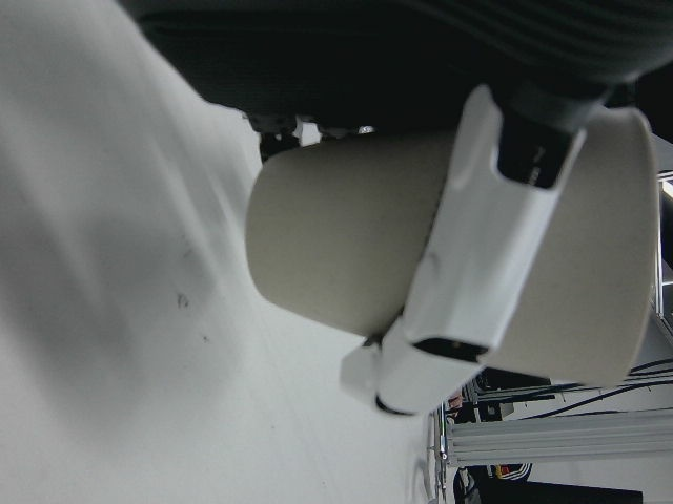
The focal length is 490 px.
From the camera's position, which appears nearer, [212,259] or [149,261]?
[149,261]

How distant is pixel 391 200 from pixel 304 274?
29 millimetres

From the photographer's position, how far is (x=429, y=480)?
663mm

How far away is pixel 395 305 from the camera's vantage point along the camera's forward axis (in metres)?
0.109

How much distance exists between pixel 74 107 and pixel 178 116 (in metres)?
0.065

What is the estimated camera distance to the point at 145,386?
18.4 centimetres

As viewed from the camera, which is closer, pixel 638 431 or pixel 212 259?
pixel 212 259

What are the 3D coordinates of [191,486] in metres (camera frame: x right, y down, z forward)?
(-0.060, 0.097, 0.199)

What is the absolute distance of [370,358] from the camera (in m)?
0.116

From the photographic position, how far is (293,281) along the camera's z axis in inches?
4.79

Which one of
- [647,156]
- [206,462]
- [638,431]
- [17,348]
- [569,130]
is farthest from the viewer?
[638,431]

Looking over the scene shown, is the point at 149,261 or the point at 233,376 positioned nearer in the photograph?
the point at 149,261

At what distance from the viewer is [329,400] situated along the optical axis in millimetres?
361

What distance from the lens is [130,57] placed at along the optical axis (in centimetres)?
20.8

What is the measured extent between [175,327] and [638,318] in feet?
0.562

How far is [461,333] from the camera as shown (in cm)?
8.6

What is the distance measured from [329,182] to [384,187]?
0.047ft

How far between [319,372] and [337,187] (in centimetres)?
26.0

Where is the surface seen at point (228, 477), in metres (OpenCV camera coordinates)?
(-0.051, 0.105, 0.225)

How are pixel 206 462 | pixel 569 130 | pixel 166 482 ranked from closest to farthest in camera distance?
pixel 569 130
pixel 166 482
pixel 206 462

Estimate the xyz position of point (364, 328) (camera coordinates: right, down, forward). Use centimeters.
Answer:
(0.6, 1.9, 11.8)

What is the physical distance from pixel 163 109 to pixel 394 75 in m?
0.168

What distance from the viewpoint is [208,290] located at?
234 mm
